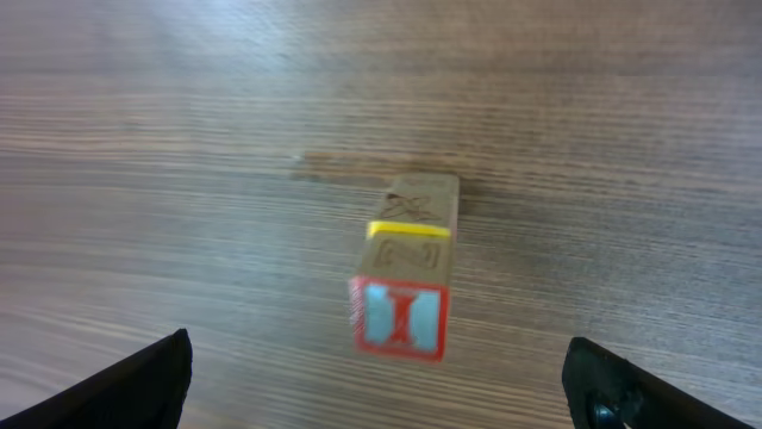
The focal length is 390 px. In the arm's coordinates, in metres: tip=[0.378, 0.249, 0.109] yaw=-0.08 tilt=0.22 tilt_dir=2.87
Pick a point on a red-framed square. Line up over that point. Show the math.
Red-framed square: pixel (358, 284)
Spot straight below the gripper: (394, 298)
Gap right in the picture ≈ -0.012 m
Gap up in the picture ≈ 0.003 m
Picture right, in the arm's axes = (cos(yaw), sin(yaw)) = (cos(-0.08), sin(-0.08)) = (0.997, -0.080)
Picture up, in the arm's axes = (-sin(yaw), cos(yaw)) = (0.080, 0.997)
Move = gap right * picture right + gap up * picture up = -0.012 * (0.997, -0.080) + 0.003 * (0.080, 0.997) = (-0.012, 0.004) m
New position = tip + move = (0.378, 0.249) + (-0.012, 0.004) = (0.366, 0.253) m
Length of the move = sqrt((-0.012)^2 + 0.004^2) = 0.013 m
Lined up before moving (within 0.02 m)? 0.013 < 0.02, so yes
